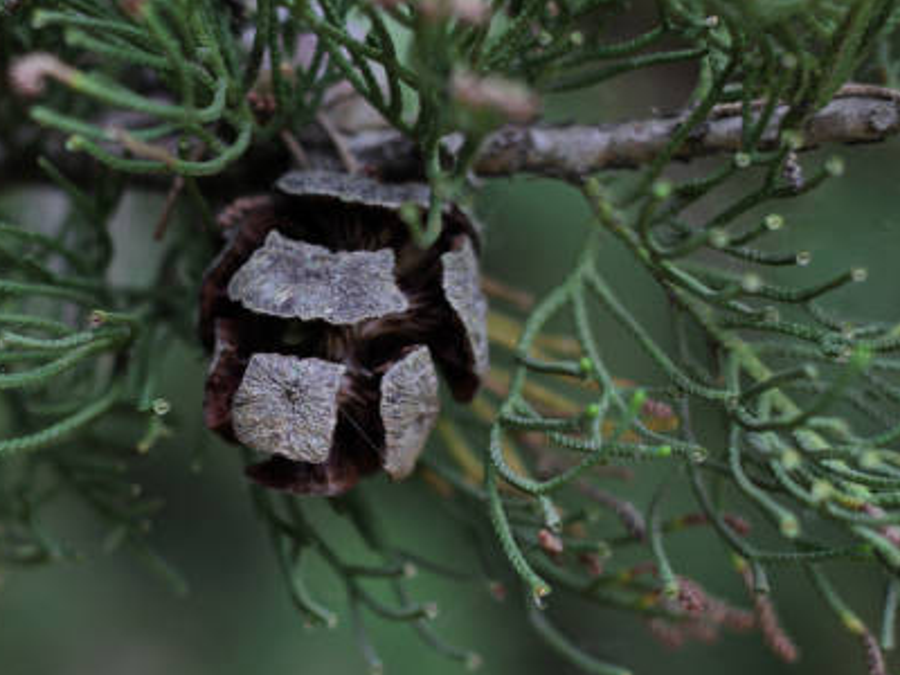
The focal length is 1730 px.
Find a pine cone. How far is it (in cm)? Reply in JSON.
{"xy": [338, 329], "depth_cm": 14.8}
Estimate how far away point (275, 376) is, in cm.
14.4
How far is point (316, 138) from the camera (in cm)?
16.5
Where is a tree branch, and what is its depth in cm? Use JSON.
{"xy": [703, 140], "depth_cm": 15.3}
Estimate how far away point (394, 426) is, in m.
0.147
